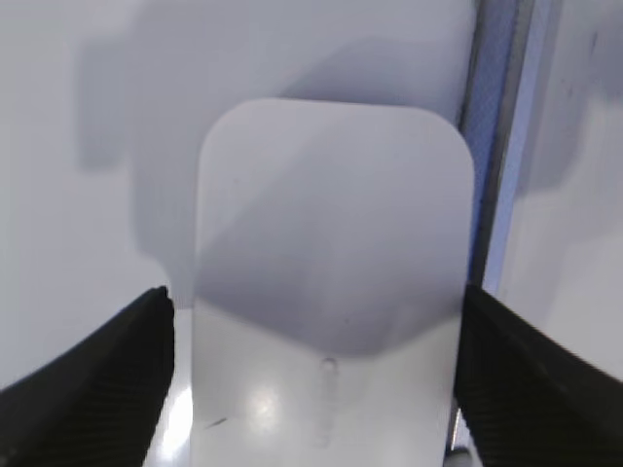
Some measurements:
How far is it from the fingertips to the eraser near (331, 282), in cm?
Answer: Roughly 1.5 centimeters.
